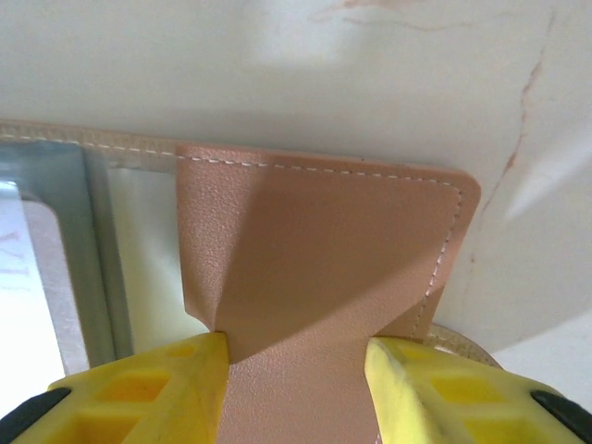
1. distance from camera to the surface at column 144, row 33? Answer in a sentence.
From the lens, the surface at column 144, row 33 is about 62 millimeters away.
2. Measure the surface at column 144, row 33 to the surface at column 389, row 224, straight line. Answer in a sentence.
Going straight from the surface at column 144, row 33 to the surface at column 389, row 224 covers 57 millimeters.
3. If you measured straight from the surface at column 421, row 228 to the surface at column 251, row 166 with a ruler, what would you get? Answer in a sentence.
Taking depth into account, the surface at column 421, row 228 and the surface at column 251, row 166 are 37 millimeters apart.
